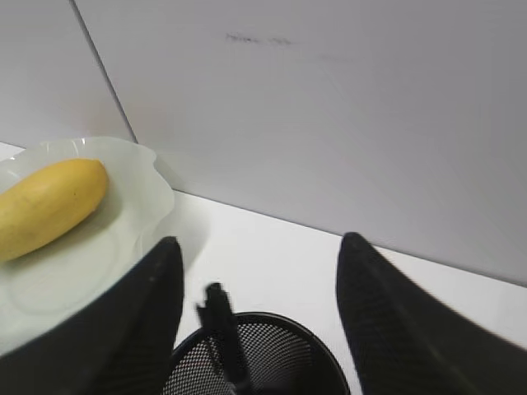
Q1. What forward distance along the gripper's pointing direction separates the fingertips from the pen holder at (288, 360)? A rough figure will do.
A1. About 6 cm, forward only.

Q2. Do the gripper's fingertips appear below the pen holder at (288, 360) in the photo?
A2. No.

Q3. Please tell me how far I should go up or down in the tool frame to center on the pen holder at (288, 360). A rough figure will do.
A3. Move 10 cm down.

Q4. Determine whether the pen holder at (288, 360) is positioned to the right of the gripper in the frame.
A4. Yes

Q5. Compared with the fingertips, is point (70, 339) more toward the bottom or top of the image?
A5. Point (70, 339) is closer to the bottom edge than the fingertips.

